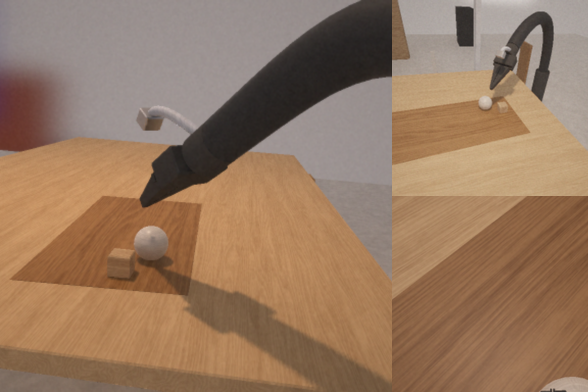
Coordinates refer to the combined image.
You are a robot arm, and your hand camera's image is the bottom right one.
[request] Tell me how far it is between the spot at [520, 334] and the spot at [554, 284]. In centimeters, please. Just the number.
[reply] 6.1
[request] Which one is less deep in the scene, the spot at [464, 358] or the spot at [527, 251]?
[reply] spot at [464, 358]
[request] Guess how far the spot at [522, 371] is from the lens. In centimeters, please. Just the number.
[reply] 22.2
